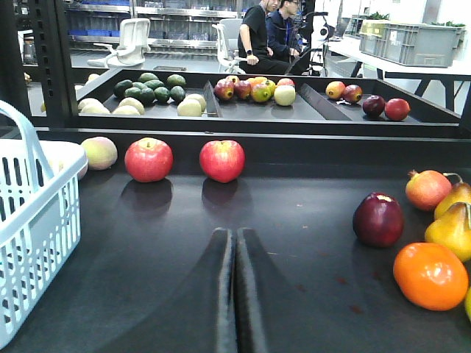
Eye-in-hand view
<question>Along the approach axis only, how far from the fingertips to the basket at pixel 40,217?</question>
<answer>~27.5 cm</answer>
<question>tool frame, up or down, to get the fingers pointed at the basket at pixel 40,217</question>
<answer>down</answer>
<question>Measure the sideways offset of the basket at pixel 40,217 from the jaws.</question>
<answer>left 22.0 cm</answer>
